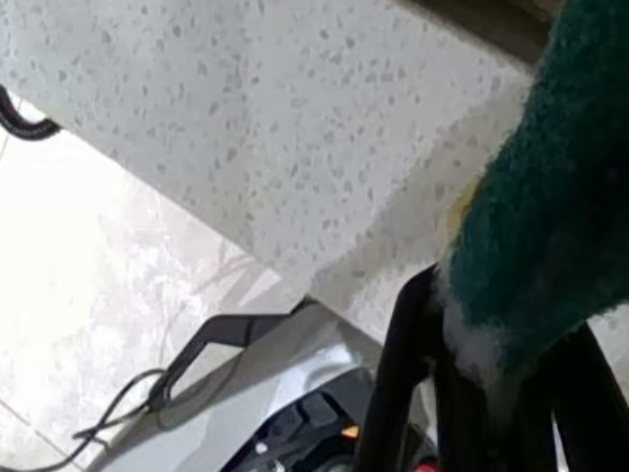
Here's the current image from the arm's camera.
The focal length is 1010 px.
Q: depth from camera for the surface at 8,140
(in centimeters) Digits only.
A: 158
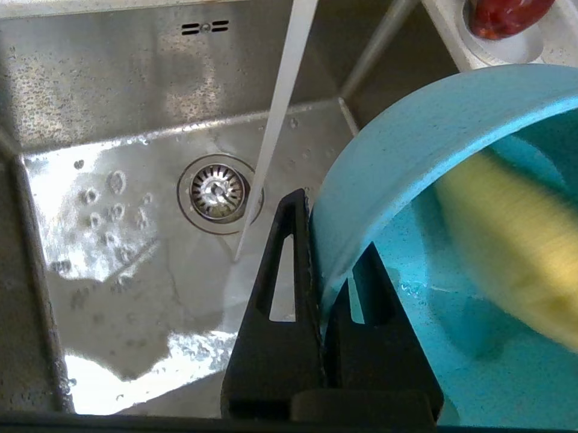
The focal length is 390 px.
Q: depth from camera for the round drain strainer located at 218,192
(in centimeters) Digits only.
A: 52
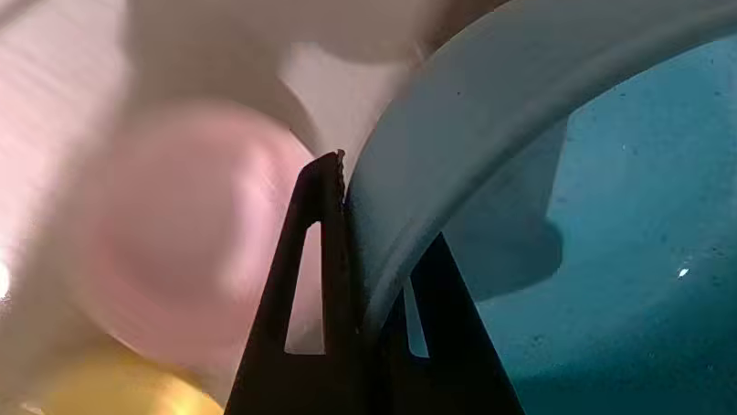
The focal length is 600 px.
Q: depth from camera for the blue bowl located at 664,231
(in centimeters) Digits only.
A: 17
